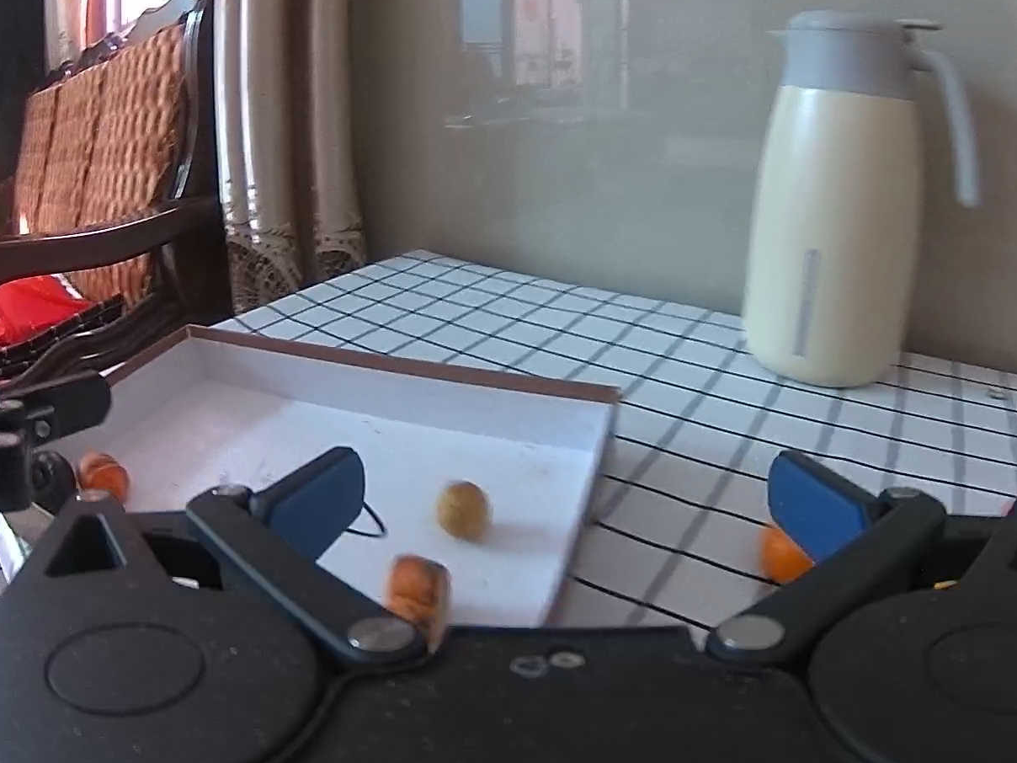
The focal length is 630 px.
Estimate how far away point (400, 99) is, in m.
0.753
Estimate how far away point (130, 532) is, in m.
0.066
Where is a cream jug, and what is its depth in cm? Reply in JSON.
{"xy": [840, 222], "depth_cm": 40.7}
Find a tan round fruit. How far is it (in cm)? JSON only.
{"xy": [462, 510], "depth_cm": 29.2}
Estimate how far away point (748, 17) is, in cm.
51.6
